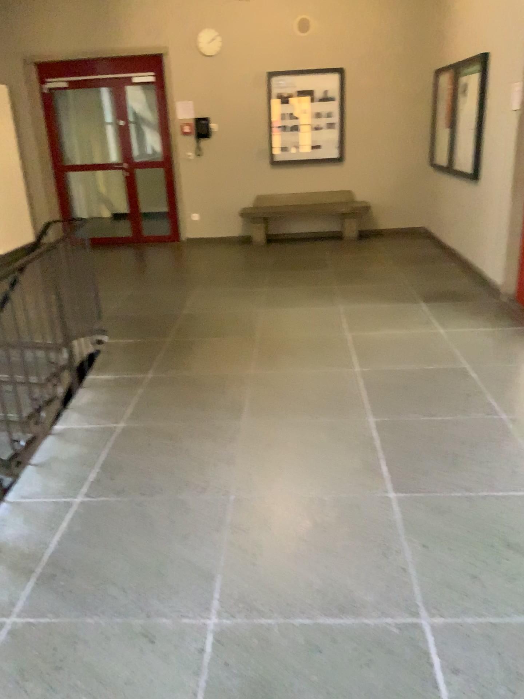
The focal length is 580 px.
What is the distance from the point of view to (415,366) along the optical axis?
12.2 feet

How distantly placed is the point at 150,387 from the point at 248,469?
1.14 meters

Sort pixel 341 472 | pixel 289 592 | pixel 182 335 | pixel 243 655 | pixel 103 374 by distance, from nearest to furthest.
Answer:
pixel 243 655
pixel 289 592
pixel 341 472
pixel 103 374
pixel 182 335

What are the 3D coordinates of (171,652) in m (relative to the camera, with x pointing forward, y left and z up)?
(1.80, 0.27, -0.96)

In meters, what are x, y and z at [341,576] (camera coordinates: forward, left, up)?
(2.07, -0.28, -0.83)

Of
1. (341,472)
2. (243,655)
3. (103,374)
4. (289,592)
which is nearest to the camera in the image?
(243,655)

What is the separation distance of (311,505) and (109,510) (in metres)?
0.86

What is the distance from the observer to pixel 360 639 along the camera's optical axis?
71.3 inches

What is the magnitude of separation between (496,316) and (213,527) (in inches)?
122

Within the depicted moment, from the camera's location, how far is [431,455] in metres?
2.75

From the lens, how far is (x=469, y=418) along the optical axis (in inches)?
121

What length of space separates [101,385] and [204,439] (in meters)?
1.04

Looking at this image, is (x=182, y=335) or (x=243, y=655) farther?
(x=182, y=335)

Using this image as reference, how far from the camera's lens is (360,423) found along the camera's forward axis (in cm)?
308

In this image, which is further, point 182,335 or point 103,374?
point 182,335

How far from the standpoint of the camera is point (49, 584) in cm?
210

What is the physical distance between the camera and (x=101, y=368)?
3973mm

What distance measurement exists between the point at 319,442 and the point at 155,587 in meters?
1.15

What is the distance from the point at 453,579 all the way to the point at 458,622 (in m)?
0.19

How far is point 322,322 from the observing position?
181 inches

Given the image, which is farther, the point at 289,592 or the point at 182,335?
the point at 182,335

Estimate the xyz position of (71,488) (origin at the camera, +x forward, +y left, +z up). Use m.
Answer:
(2.66, 0.87, -0.67)

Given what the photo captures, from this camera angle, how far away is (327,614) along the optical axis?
1909 millimetres
